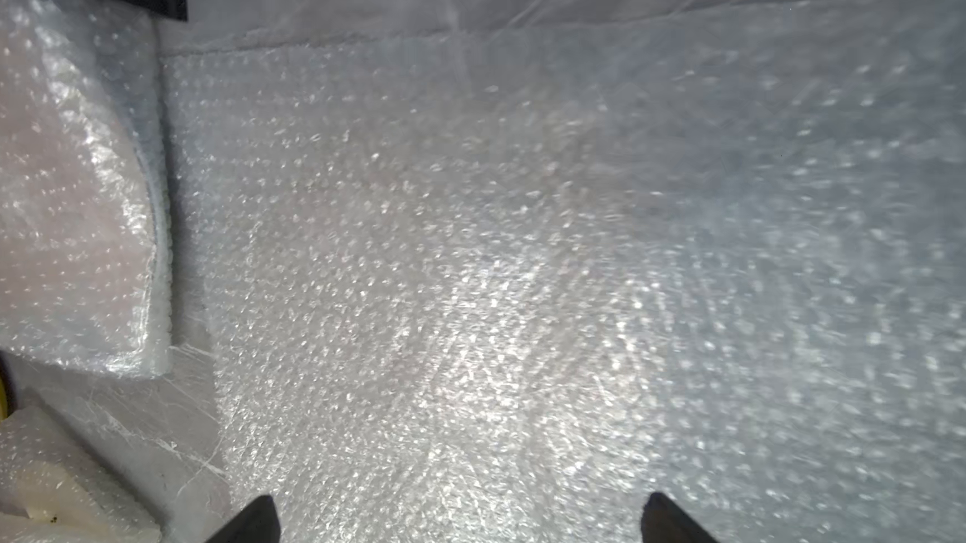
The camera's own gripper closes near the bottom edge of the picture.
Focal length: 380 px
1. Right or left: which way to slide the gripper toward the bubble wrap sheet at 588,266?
right
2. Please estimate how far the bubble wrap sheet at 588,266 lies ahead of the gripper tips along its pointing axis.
10.4 cm
